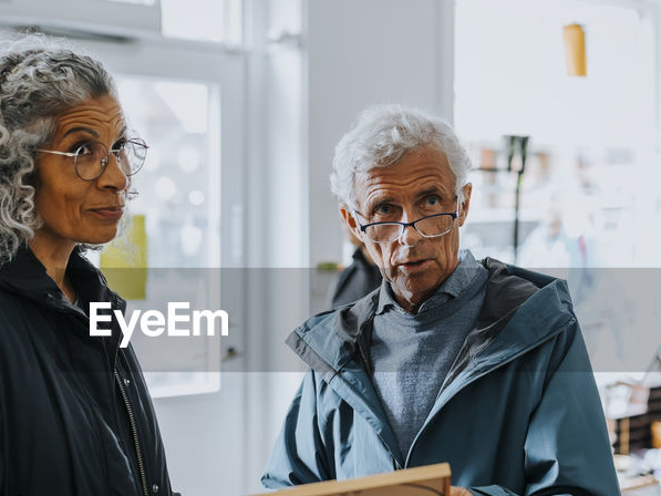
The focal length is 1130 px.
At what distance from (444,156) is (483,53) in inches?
135

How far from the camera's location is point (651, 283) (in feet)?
18.7

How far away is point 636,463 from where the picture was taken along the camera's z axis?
4.55 m

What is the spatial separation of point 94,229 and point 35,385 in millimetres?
286

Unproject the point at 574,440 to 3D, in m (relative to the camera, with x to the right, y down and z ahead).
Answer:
(0.34, 0.27, 1.59)

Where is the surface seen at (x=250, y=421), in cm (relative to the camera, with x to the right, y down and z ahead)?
(-31, 68, 435)

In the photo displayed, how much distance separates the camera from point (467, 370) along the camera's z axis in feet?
5.32

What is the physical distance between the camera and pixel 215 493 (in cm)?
424

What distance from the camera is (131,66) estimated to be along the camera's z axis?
157 inches

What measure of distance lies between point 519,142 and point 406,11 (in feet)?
2.27

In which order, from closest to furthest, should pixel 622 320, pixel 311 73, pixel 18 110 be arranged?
pixel 18 110 < pixel 311 73 < pixel 622 320

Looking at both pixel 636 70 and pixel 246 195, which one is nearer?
pixel 246 195

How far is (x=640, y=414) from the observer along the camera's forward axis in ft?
15.8

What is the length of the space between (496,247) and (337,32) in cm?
132

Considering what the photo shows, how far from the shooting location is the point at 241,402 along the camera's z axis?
4.34 m

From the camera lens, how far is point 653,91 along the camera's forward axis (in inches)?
235

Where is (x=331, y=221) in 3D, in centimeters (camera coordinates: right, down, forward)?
(0, -10, 429)

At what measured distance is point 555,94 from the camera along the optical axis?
5.47 m

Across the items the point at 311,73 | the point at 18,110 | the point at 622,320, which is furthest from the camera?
the point at 622,320

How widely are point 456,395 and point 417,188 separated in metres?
0.36

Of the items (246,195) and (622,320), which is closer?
(246,195)

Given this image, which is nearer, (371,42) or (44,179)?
(44,179)

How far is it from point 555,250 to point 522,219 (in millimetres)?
259
